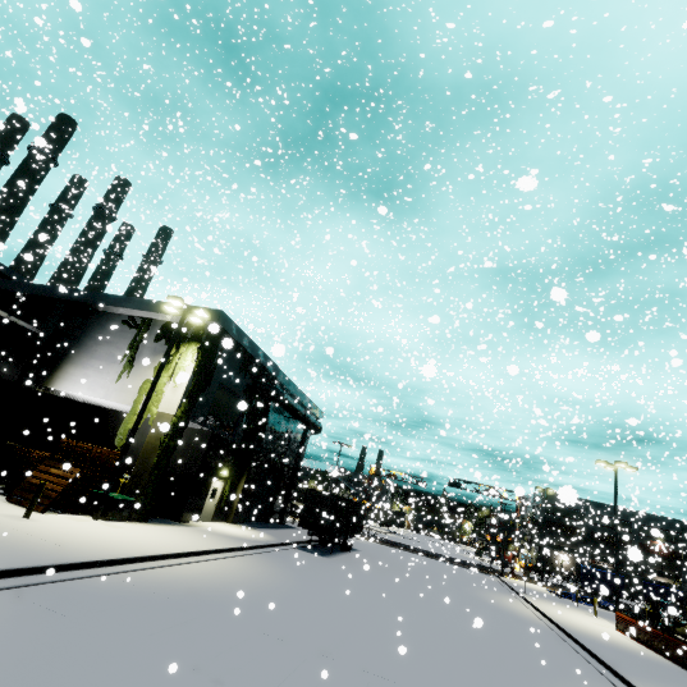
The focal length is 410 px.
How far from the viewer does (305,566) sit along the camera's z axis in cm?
2076

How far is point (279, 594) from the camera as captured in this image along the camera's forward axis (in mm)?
14071

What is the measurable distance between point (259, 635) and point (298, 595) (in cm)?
509

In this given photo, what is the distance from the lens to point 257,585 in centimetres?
1452

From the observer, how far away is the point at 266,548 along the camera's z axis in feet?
74.4

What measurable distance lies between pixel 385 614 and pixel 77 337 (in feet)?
72.1

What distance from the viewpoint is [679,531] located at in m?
75.8

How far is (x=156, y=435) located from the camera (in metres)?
20.1

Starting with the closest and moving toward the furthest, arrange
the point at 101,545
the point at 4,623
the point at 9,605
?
the point at 4,623, the point at 9,605, the point at 101,545

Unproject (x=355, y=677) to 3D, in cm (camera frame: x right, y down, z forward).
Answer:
(25, 707, 885)

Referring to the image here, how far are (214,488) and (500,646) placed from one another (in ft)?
58.4

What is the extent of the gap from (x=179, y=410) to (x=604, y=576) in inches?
1793

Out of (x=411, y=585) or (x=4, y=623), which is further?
(x=411, y=585)

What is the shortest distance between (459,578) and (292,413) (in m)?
19.0

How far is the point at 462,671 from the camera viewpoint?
36.3ft

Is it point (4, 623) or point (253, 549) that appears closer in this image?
point (4, 623)

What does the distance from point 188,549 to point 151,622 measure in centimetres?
740

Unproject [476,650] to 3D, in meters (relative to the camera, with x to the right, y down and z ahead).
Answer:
(4.31, 9.92, 13.41)

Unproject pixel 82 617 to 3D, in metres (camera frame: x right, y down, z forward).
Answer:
(-5.19, 5.45, 8.39)

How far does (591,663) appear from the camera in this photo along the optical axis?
1547cm

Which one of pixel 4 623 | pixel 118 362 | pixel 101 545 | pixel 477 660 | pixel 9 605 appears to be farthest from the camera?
pixel 118 362

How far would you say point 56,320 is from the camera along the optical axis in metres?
24.5

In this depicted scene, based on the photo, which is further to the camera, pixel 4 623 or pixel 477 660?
pixel 477 660
